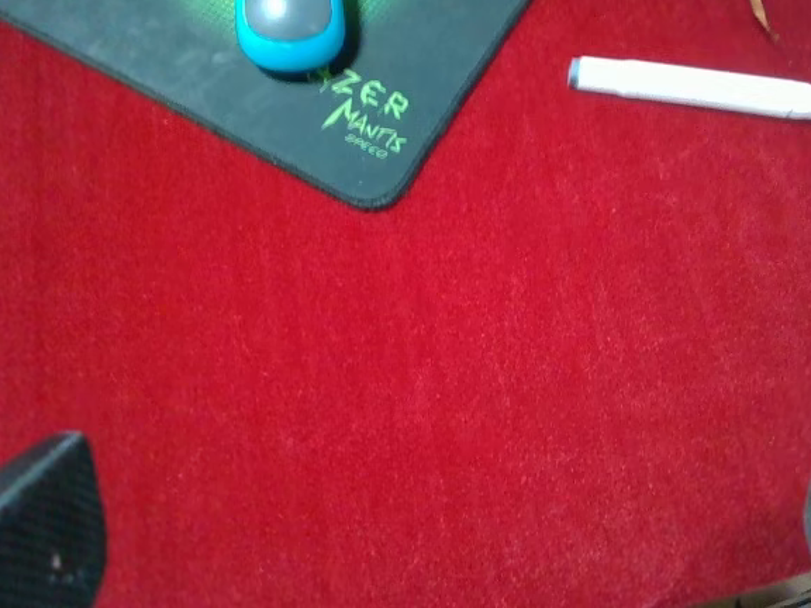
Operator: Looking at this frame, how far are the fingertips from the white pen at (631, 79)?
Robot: 36.5 cm.
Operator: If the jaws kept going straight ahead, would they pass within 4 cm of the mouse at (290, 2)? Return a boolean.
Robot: False
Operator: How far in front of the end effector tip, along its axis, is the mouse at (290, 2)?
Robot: 34.2 cm.
